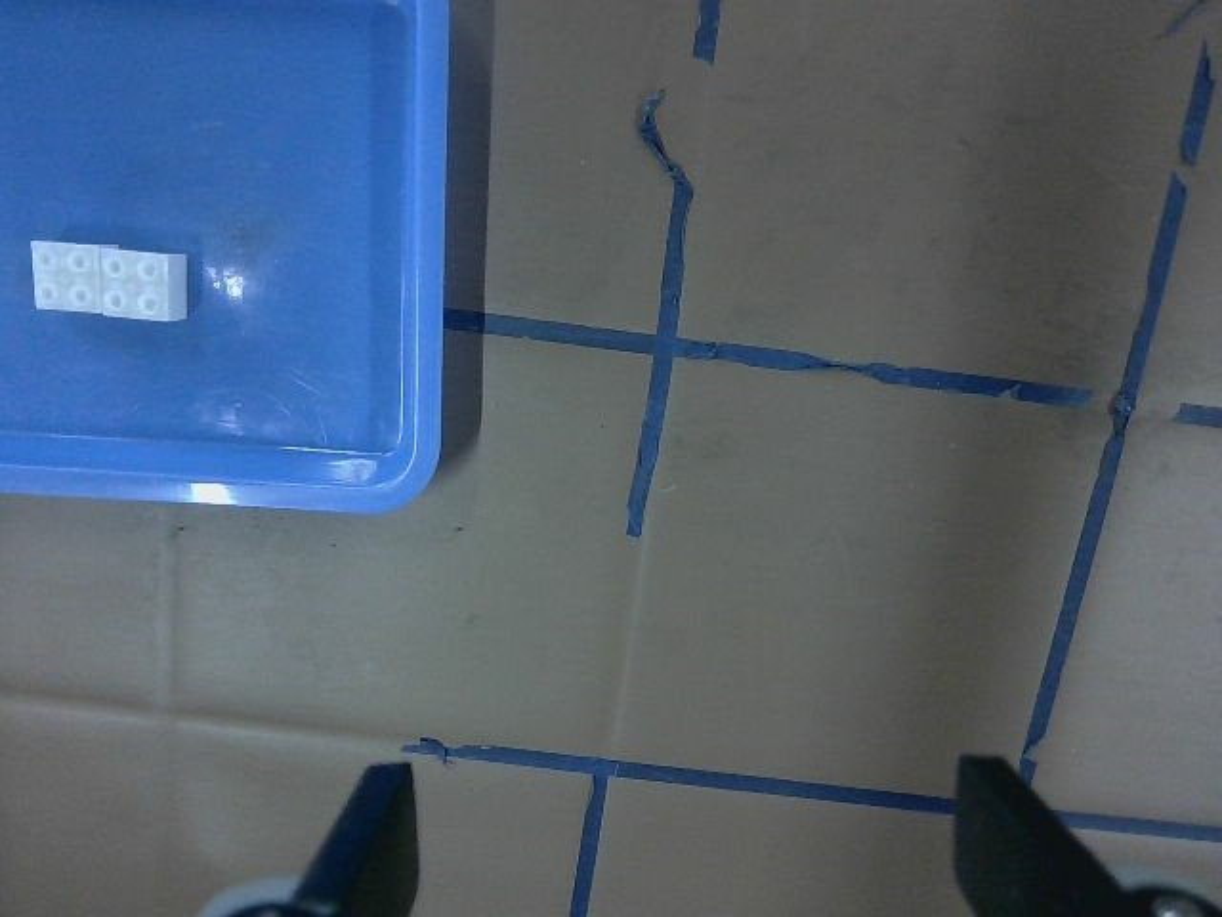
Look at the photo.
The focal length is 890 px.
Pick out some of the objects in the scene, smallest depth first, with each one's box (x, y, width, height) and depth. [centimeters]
white toy brick: [31, 241, 70, 72], 42.0 cm
white toy brick: [99, 248, 88, 73], 42.2 cm
blue plastic tray: [0, 0, 449, 512], 42.7 cm

